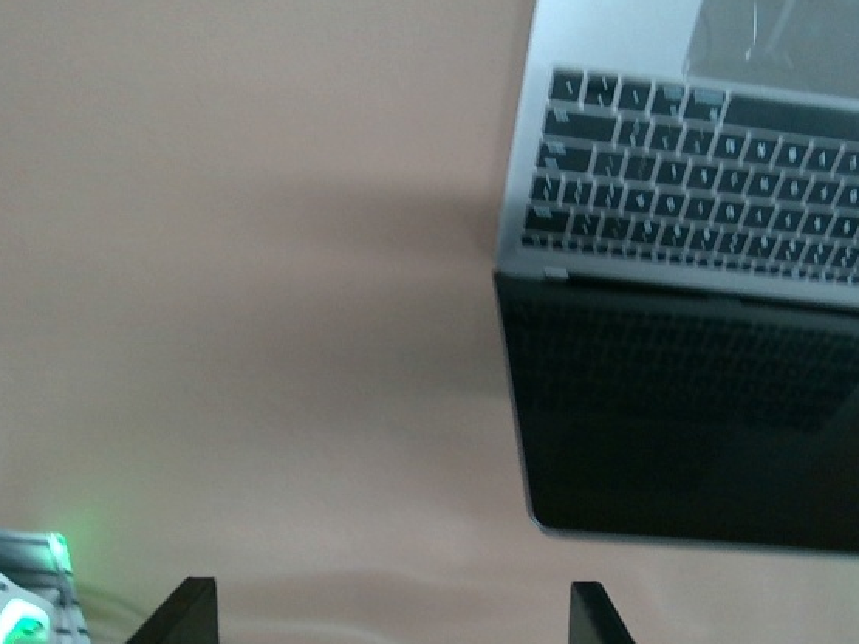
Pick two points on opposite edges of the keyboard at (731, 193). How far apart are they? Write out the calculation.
Physical size ≈ 10.1 cm
Endpoints: (721, 267), (745, 94)
Apparent size = √((745 − 721)² + (267 − 94)²) = 175 px
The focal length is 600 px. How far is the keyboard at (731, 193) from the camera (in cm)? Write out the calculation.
Depth = focal length × physical size / apparent size = 600 × 10.1 / 175 = 34.6 cm
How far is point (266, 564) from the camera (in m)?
0.51
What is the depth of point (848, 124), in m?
0.34
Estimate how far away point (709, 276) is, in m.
0.38
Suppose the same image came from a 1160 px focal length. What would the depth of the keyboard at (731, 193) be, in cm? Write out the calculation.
Depth = focal length × physical size / apparent size = 1160 × 10.1 / 175 = 66.9 cm
